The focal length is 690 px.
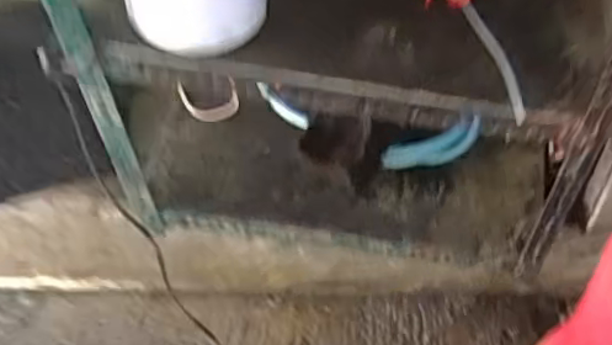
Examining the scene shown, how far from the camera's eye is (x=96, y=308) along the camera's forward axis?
4.577 ft

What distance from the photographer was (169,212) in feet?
3.481

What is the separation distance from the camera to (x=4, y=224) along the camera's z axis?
120.8 centimetres

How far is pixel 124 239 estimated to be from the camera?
124.6 cm

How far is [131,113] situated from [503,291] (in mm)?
716

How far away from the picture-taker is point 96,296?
1412 millimetres

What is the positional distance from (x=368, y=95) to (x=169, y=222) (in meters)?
0.432

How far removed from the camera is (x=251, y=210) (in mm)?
1065

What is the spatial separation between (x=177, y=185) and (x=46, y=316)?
0.500 metres

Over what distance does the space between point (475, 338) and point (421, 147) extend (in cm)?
42.1

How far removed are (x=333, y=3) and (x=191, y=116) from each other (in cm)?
36.4

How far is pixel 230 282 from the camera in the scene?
1329mm

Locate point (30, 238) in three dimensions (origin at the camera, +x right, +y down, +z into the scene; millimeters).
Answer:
(-438, 109, 1249)

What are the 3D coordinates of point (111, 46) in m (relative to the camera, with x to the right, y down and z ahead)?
(-0.199, -0.134, 0.795)

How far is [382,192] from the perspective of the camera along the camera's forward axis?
103.3 cm

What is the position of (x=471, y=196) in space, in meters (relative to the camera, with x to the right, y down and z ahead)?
(0.256, 0.037, 1.041)

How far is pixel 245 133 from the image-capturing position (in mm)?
1148
